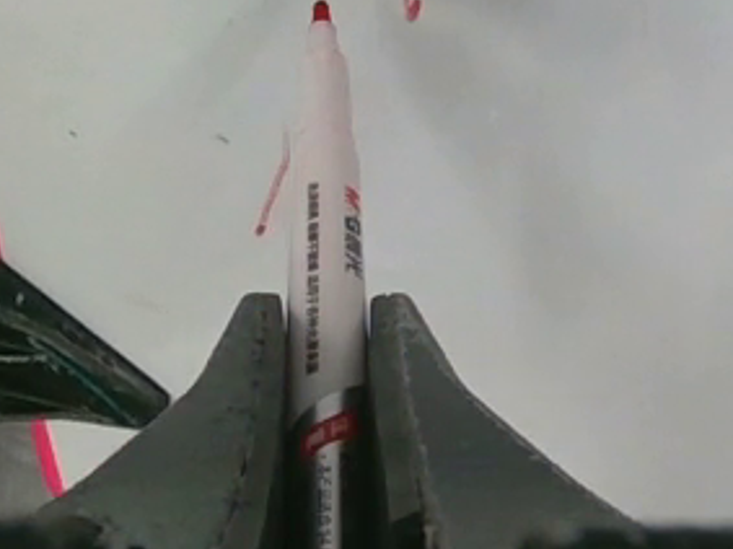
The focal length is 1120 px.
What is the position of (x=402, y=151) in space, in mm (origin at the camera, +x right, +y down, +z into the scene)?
(7, -25, 220)

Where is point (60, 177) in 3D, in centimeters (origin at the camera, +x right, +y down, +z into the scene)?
(-7.0, -2.3, 25.4)

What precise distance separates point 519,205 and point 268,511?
139mm

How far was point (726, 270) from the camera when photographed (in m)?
0.216

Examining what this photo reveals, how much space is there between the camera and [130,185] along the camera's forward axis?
9.80 inches

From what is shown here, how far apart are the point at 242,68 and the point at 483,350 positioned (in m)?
0.083

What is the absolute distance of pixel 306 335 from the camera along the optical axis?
0.426 ft

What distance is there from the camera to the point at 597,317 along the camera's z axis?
23.4cm

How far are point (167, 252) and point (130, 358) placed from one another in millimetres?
46

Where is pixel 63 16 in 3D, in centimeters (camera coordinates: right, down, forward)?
(-6.1, -5.2, 22.2)

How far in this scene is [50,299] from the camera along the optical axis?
28.6 cm

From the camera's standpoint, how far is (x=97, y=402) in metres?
0.299

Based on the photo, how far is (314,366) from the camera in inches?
4.94

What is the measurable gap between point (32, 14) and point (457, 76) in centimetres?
8.9

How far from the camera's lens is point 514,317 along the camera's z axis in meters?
0.241

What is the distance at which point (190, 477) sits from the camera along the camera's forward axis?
87mm
